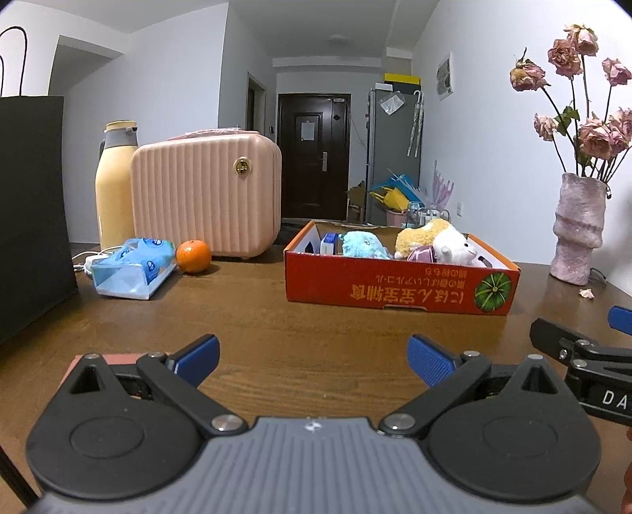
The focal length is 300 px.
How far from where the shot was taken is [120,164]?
0.525 meters

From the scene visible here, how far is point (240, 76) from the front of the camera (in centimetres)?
276.4

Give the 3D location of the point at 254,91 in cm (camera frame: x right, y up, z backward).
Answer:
(-83.0, 239.2, -356.4)

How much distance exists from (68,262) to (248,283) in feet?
1.023

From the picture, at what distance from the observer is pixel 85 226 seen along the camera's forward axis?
290.2cm

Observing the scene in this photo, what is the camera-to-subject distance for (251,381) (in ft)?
0.809

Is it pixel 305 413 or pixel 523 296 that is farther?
pixel 523 296

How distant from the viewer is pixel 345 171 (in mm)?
4554

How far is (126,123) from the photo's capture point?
52.3 centimetres

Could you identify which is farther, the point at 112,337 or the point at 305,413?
the point at 112,337

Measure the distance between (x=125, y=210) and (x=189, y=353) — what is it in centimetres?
60.1

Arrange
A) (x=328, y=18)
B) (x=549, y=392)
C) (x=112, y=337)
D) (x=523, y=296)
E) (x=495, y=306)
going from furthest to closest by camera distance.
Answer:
(x=328, y=18) → (x=523, y=296) → (x=495, y=306) → (x=112, y=337) → (x=549, y=392)

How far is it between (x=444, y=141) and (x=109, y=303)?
7.834 feet

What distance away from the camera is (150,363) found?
0.280ft

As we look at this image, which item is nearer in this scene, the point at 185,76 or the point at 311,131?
the point at 185,76

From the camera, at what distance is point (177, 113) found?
2.419m

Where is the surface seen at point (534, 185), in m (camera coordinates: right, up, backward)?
(0.888, 0.315, -0.918)

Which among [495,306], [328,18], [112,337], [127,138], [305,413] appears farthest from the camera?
[328,18]

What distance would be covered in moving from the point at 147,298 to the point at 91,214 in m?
3.571

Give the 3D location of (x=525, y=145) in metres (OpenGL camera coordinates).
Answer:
(0.902, 0.506, -0.951)

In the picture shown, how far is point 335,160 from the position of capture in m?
4.510

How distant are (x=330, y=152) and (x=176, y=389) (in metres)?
4.769

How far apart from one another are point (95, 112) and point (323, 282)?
377.3cm
